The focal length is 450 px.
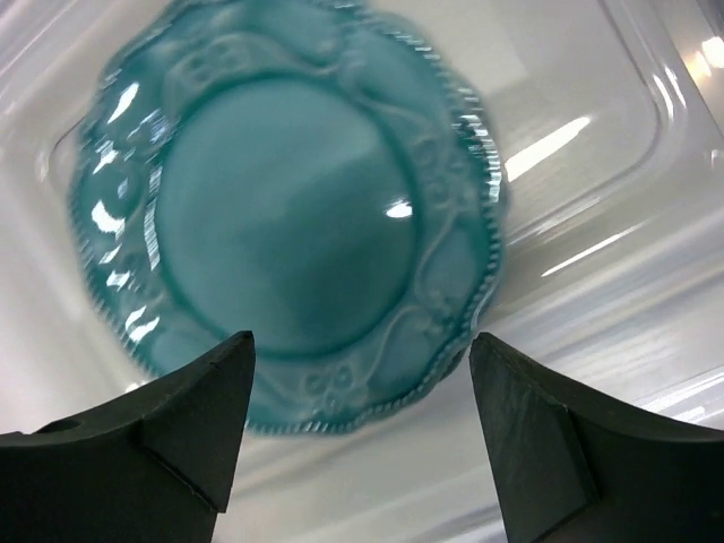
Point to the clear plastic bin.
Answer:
[588, 69]

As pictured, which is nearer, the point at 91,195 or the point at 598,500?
the point at 598,500

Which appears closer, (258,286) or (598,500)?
(598,500)

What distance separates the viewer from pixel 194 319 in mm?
237

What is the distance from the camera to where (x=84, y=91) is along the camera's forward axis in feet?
0.793

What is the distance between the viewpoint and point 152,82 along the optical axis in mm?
211

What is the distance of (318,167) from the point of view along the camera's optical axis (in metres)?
0.215

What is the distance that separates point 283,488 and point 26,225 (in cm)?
22.3

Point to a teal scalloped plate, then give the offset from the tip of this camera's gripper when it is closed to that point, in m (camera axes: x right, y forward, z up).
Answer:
(289, 209), offset (-0.038, 0.073, 0.055)

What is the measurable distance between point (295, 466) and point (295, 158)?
6.94 inches

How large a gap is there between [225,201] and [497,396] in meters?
0.168

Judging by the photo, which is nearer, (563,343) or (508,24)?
(508,24)

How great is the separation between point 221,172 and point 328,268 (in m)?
0.073

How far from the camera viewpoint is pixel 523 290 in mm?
217

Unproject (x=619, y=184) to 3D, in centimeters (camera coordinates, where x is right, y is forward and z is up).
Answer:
(11.3, 19.9, 4.2)

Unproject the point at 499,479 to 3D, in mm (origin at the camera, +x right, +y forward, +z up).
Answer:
(34, 118, -54)

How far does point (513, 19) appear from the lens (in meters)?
0.195

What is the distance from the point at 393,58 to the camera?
0.185 m

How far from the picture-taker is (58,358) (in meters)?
0.282
